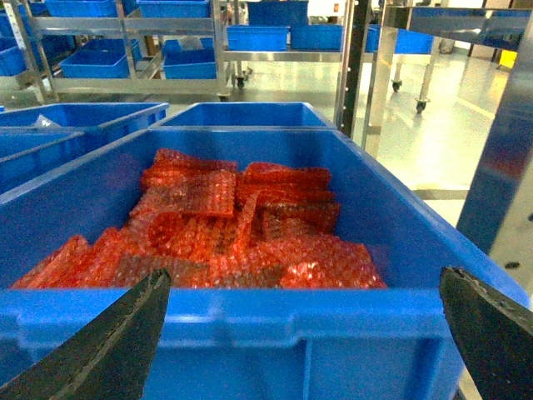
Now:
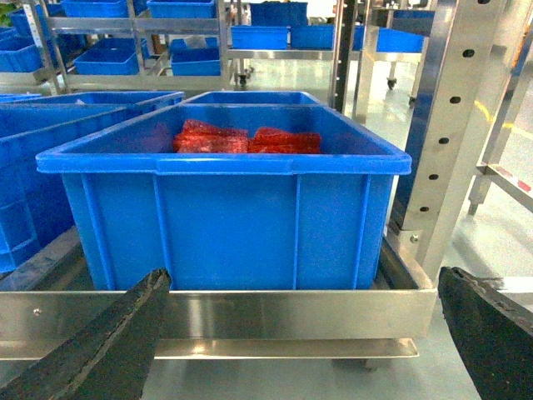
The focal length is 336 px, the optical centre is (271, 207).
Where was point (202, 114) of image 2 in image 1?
[180, 141]
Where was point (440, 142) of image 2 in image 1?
[529, 219]
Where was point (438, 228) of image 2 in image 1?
hidden
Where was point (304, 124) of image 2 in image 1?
[308, 153]
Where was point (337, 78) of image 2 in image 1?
[347, 87]
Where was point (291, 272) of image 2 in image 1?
out of view
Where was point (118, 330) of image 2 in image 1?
on the gripper
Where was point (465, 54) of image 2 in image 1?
out of view
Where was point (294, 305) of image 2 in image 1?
out of view
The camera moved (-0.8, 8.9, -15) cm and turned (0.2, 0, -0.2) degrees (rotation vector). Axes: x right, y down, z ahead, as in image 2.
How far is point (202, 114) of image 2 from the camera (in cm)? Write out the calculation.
Match in image 1: (180, 141)
Lens distortion: small
Corrected for the turn = (180, 141) rotated by (-0.2, 0, 0.2) degrees = (180, 142)
Parallax in y = 142 − 114 = 28 px
Pixels from centre = 142 − 207 = -65 px
Depth = (focal length × move down − pixels from centre × move ahead) ÷ parallax = (336 × 8.9 − (-65) × (-15)) ÷ 28 = (2990.4 − 975) ÷ 28 = 2015.4 ÷ 28 = 72.0 cm
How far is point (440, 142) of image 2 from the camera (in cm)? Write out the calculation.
Match in image 1: (529, 219)
Lens distortion: small
Corrected for the turn = (529, 219) rotated by (-0.2, 0, 0.2) degrees = (529, 221)
Parallax in x = 529 − 440 = 89 px
Pixels from centre = 529 − 271 = 258 px
Depth = (focal length × move right − pixels from centre × move ahead) ÷ parallax = (336 × (-0.8) − 258 × (-15)) ÷ 89 = (-268.8 − (-3870)) ÷ 89 = 3601.2 ÷ 89 = 40.5 cm
